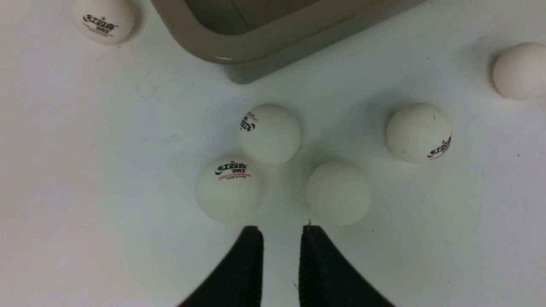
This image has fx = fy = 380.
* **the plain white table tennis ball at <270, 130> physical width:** 0.038 metres.
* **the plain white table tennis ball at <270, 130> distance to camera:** 0.227 metres.
